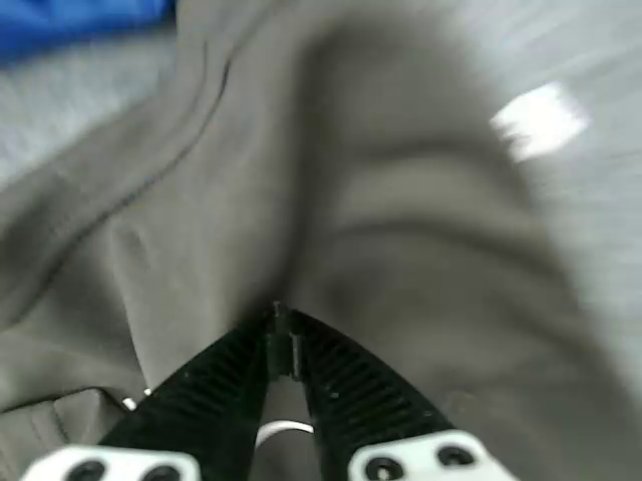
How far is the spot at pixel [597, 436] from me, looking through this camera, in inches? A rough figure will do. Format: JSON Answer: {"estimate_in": 6}
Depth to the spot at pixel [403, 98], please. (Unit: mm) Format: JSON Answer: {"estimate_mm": 112}
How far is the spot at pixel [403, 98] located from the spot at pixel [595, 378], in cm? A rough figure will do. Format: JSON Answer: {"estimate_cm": 11}
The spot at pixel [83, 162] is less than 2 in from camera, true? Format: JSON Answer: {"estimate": false}
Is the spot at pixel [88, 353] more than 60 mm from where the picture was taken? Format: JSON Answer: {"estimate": true}
